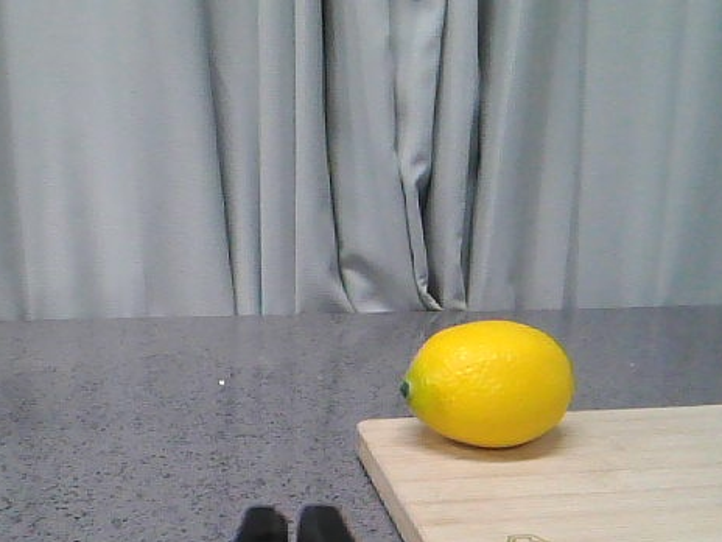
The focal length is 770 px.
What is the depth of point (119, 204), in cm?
71.4
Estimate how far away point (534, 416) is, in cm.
37.3
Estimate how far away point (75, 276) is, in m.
0.734
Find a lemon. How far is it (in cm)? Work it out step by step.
Position in the image: (490, 382)
Opposite edges: (402, 385), (574, 385)
Size in the image = 574 - 402 = 172 px
Physical size ≈ 8.6 cm
Distance = focal length · physical size / size in the image = 770 · 8.6 / 172 = 38.5 cm
